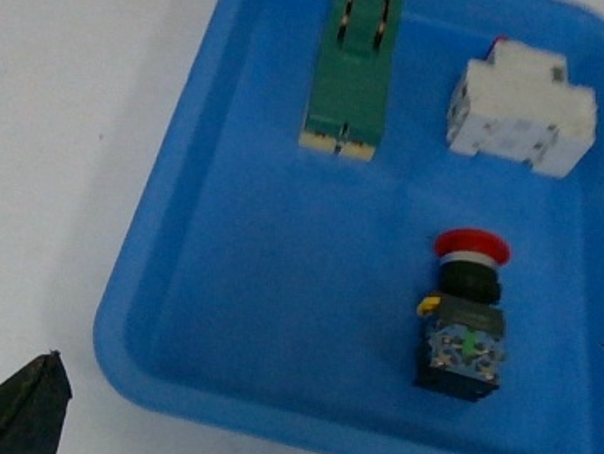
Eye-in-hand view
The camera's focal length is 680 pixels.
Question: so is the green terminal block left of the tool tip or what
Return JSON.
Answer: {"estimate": false}

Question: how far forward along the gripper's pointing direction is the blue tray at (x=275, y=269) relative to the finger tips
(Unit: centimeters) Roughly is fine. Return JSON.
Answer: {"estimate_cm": 21}

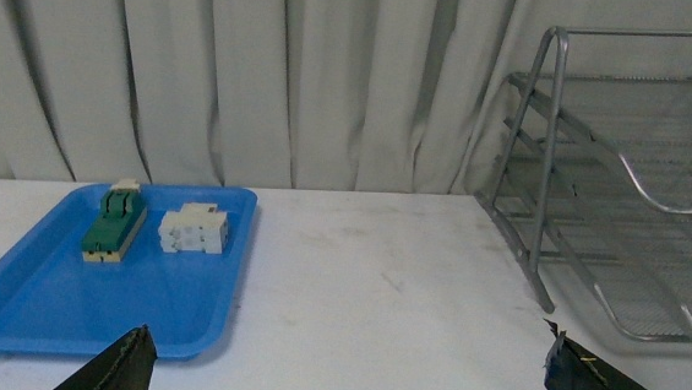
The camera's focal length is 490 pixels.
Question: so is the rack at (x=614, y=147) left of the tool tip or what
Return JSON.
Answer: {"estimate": false}

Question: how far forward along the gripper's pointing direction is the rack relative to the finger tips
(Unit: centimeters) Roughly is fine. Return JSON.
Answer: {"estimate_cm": 33}

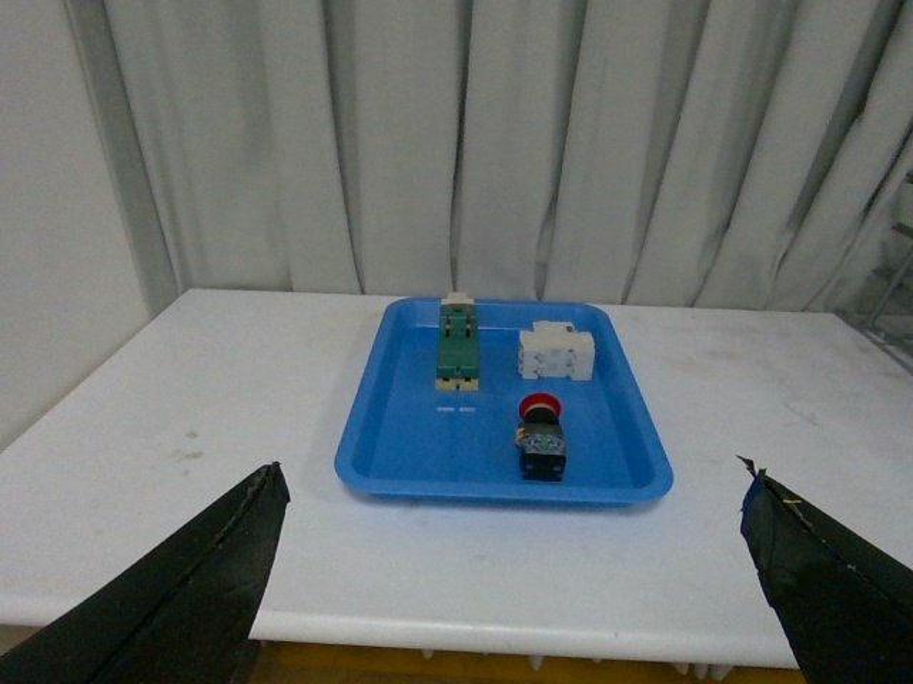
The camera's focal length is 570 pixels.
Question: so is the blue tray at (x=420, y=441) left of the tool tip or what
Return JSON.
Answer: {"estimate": true}

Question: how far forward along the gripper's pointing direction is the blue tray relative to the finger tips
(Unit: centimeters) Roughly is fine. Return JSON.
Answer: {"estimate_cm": 32}

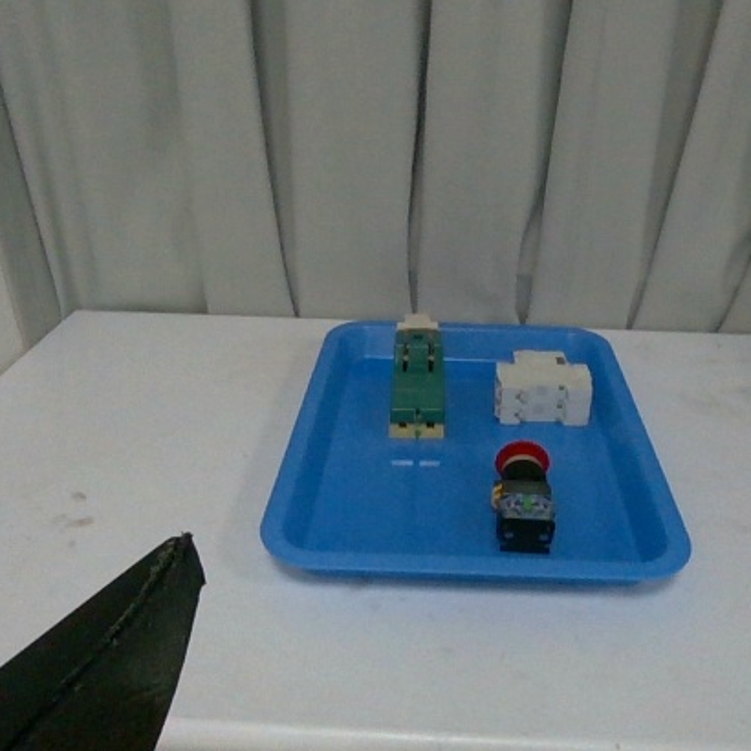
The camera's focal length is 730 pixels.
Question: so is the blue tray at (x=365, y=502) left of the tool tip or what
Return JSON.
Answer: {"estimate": true}

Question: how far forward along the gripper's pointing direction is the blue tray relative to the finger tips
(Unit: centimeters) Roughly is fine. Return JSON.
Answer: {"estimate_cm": 33}

